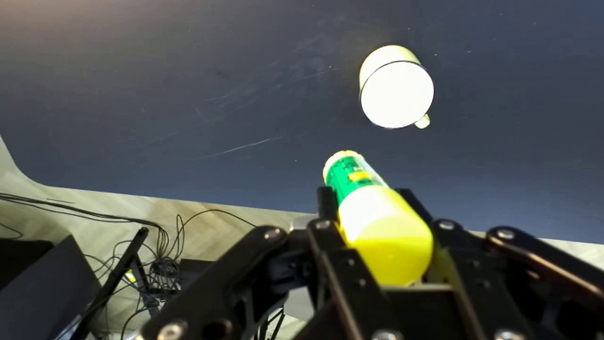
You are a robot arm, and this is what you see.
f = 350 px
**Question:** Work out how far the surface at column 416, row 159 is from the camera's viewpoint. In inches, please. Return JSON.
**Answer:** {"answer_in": 24.4}

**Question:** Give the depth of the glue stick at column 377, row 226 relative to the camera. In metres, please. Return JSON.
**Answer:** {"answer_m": 0.122}

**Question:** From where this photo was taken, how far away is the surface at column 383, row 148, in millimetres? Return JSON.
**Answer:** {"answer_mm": 610}

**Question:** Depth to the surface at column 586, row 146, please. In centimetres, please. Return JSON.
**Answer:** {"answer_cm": 58.0}

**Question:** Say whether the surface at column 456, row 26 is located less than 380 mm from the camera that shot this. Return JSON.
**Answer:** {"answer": false}

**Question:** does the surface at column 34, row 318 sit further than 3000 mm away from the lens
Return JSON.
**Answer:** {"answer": false}

